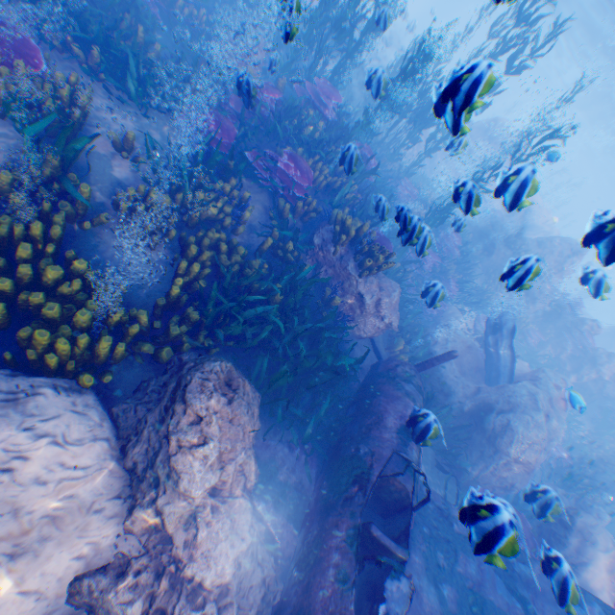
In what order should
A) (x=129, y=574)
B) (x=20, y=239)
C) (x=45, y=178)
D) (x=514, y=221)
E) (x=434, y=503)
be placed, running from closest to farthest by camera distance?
(x=129, y=574), (x=20, y=239), (x=45, y=178), (x=434, y=503), (x=514, y=221)

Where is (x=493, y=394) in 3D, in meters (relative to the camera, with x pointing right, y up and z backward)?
(5.37, -2.51, -8.88)

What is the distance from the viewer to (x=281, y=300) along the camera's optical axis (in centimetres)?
612

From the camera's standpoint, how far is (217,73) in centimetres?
543

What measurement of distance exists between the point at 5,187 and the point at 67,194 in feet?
2.78

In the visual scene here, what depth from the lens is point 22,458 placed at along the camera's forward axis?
2709 mm

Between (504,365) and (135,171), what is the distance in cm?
1184

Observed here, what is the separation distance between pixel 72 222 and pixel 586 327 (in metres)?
19.3

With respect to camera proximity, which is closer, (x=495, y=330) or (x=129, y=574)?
(x=129, y=574)

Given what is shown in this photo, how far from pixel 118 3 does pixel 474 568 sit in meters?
14.1

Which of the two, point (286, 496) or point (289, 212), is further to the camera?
point (289, 212)

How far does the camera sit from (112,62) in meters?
6.69

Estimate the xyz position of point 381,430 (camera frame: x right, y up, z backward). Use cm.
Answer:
(122, -203, -509)

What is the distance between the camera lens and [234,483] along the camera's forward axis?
3332mm

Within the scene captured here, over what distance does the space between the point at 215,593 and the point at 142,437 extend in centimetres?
164

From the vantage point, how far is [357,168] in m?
9.23

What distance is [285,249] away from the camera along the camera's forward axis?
271 inches

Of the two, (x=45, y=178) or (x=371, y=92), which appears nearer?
(x=45, y=178)

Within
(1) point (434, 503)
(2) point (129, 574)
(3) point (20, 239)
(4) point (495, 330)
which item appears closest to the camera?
(2) point (129, 574)

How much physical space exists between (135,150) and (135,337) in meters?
4.17

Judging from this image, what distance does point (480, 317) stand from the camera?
46.5 feet

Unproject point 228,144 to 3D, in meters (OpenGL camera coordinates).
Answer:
(-1.85, 3.81, -7.19)

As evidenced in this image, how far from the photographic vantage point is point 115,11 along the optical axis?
747cm
